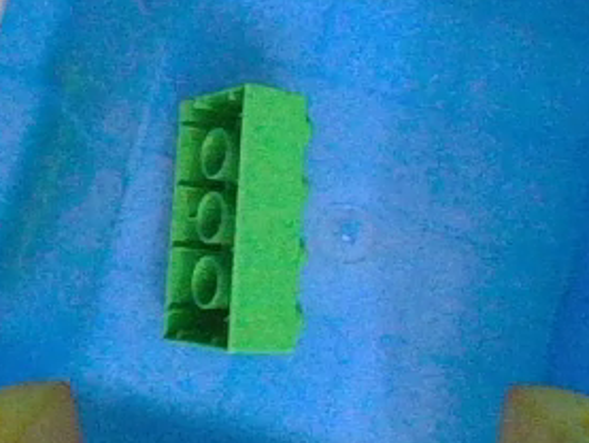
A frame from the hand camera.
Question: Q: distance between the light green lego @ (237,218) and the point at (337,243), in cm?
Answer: Best guess: 4.2 centimeters.

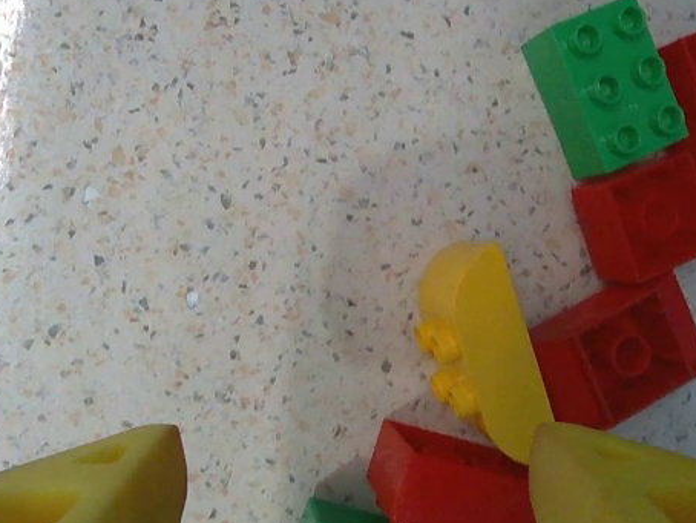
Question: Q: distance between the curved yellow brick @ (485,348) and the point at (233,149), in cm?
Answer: Best guess: 9.2 centimeters.

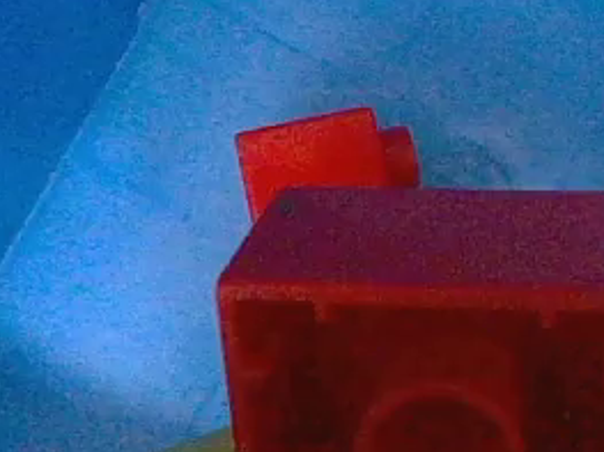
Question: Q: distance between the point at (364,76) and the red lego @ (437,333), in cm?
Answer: Best guess: 9.3 centimeters.

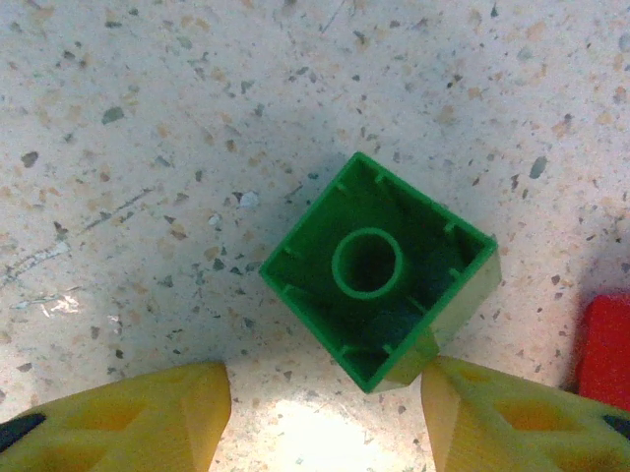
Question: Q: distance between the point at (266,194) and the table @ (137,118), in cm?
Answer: Best guess: 3.0 centimeters.

